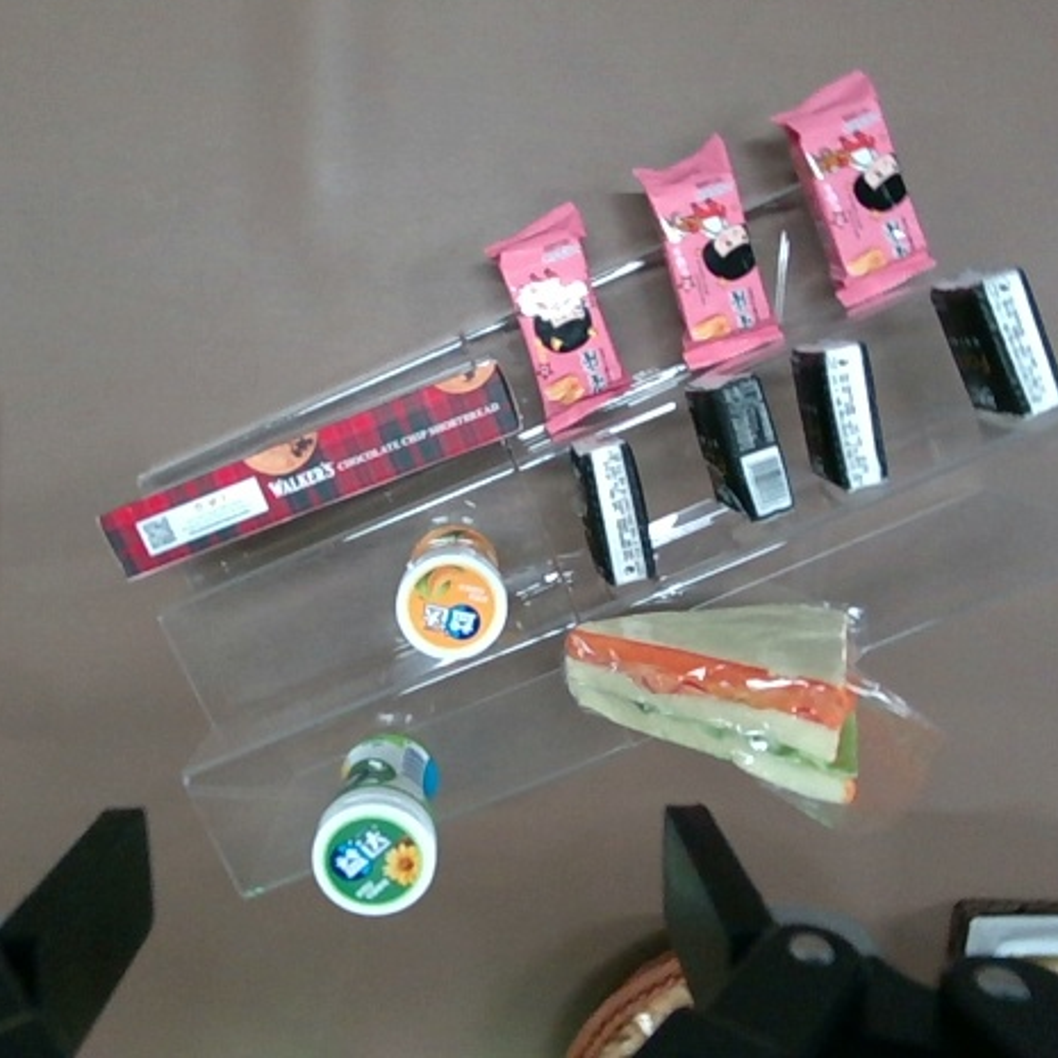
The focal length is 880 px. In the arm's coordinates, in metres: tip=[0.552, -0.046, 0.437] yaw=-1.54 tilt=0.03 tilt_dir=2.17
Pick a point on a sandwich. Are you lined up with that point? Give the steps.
Sandwich: at (720, 690)
Going straight down, the gripper lands at: (476, 499)
Error right in the picture ~ 0.112 m
Error up in the picture ~ -0.061 m
Picture right, in the arm's axes = (cos(yaw), sin(yaw)) = (cos(-1.54), sin(-1.54)) = (0.031, -1.000)
Picture up, in the arm's axes = (-sin(yaw), cos(yaw)) = (1.000, 0.031)
Move = error right * picture right + error up * picture up = 0.112 * (0.031, -1.000) + (-0.061) * (1.000, 0.031) = (-0.058, -0.114) m
Goal = tip + move = (0.552, -0.046) + (-0.058, -0.114) = (0.494, -0.160) m
Distance to move = sqrt((-0.058)**2 + (-0.114)**2) = 0.128 m
Lined up (within 0.02 m)? 0.128 >= 0.02, so no
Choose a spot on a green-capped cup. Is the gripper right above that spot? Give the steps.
Green-capped cup: at (374, 852)
Going straight down, the gripper lands at: (476, 499)
Error right in the picture ~ -0.042 m
Error up in the picture ~ -0.128 m
Picture right, in the arm's axes = (cos(yaw), sin(yaw)) = (cos(-1.54), sin(-1.54)) = (0.031, -1.000)
Picture up, in the arm's axes = (-sin(yaw), cos(yaw)) = (1.000, 0.031)
Move = error right * picture right + error up * picture up = -0.042 * (0.031, -1.000) + (-0.128) * (1.000, 0.031) = (-0.129, 0.038) m
Goal = tip + move = (0.552, -0.046) + (-0.129, 0.038) = (0.423, -0.008) m
Distance to move = sqrt((-0.129)**2 + 0.038**2) = 0.134 m
Lined up (within 0.02 m)? 0.134 >= 0.02, so no
